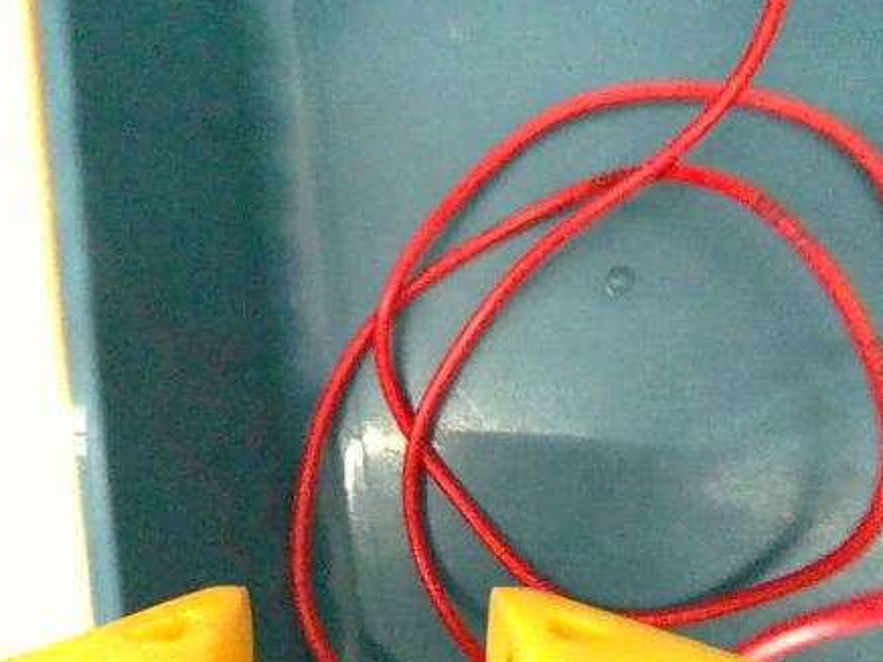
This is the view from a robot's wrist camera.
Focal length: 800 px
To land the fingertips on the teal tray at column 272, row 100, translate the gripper 2.1 cm to the left, 4.0 cm up and 11.4 cm forward.
